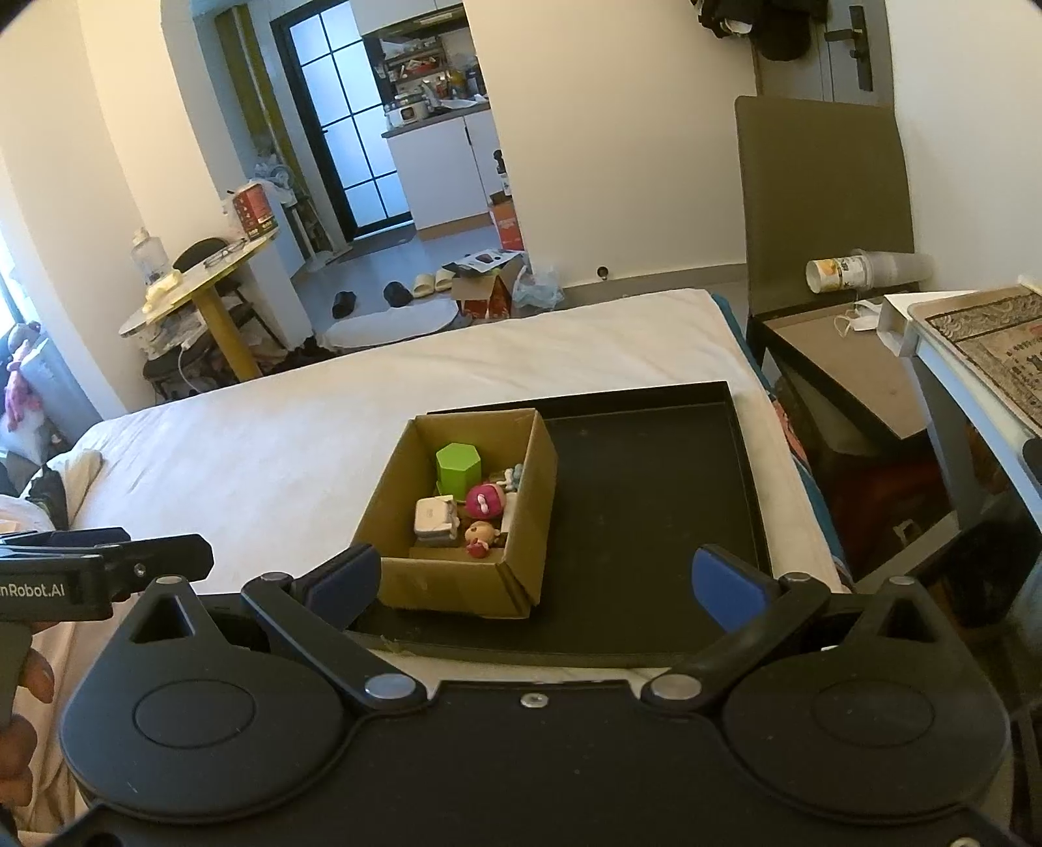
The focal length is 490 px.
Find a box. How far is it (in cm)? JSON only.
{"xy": [417, 577], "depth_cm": 41.1}
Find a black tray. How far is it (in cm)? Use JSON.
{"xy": [652, 466], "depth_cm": 56.0}
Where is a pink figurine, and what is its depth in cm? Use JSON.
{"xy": [486, 501], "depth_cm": 50.2}
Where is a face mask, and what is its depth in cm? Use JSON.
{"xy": [863, 316], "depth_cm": 70.1}
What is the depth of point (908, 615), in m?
0.066
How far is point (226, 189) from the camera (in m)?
1.561
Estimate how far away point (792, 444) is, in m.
0.533
